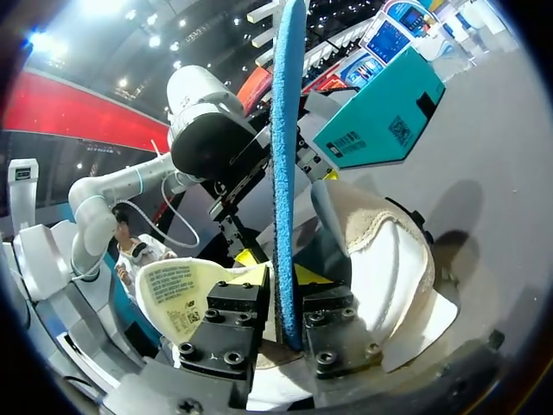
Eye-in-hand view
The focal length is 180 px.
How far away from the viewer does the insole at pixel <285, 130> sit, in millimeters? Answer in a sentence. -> Relative to the camera, the insole at pixel <285, 130> sits at a depth of 69 millimeters.
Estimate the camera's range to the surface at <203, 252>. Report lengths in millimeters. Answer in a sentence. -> The distance between the lens and the surface at <203, 252> is 2581 millimeters.
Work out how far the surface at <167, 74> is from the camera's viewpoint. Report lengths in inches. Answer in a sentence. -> The camera sees the surface at <167, 74> at a depth of 154.3 inches.
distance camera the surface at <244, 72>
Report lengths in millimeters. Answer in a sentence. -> The depth of the surface at <244, 72> is 5653 millimeters.
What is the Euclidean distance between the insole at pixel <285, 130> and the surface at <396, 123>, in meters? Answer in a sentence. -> The insole at pixel <285, 130> and the surface at <396, 123> are 0.299 meters apart.
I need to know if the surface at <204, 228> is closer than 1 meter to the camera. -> no
